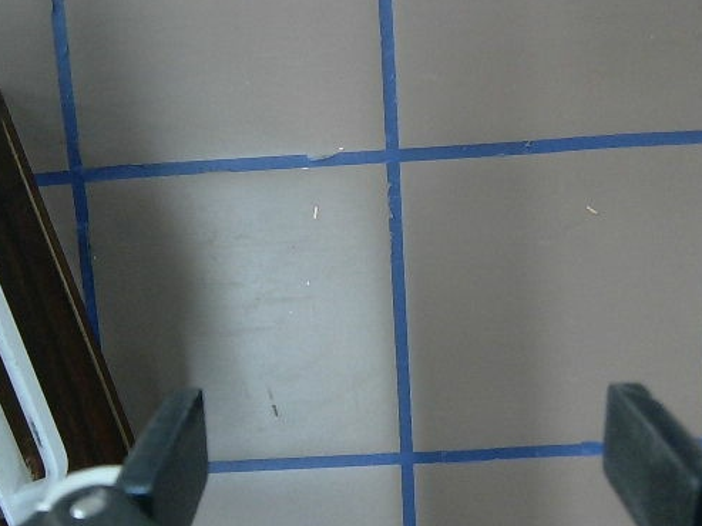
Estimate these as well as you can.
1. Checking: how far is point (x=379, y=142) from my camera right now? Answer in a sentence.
It's about 0.487m away.
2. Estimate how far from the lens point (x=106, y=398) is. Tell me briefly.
0.503m from the camera.
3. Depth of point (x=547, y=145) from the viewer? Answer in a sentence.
The camera is 0.483m from point (x=547, y=145).
